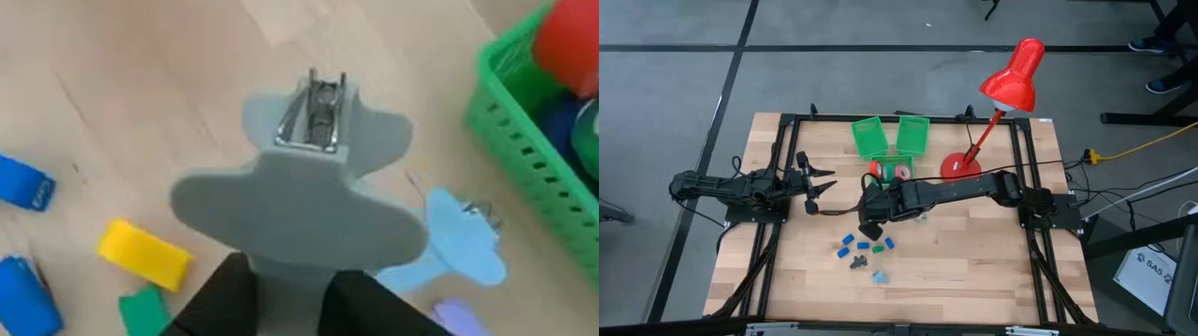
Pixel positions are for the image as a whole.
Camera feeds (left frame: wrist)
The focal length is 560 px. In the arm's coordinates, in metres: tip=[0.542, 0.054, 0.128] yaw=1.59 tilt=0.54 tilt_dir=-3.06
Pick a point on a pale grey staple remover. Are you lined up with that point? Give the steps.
Pale grey staple remover: pixel (296, 219)
Going straight down, the gripper lands at: (292, 282)
Gap right in the image ≈ -0.001 m
Gap up in the image ≈ 0.009 m
Image right, in the arm's axes = (cos(yaw), sin(yaw)) = (cos(1.59), sin(1.59)) = (-0.019, 1.000)
Image up, in the arm's axes = (-sin(yaw), cos(yaw)) = (-1.000, -0.019)
Move = gap right × image right + gap up × image up = -0.001 × (-0.019, 1.000) + 0.009 × (-1.000, -0.019) = (-0.009, -0.001) m
New position = tip + move = (0.542, 0.054) + (-0.009, -0.001) = (0.533, 0.053) m
Length of the move = √((-0.009)² + (-0.001)²) = 0.009 m
Lined up (within 0.02 m)? 0.009 < 0.02, so yes
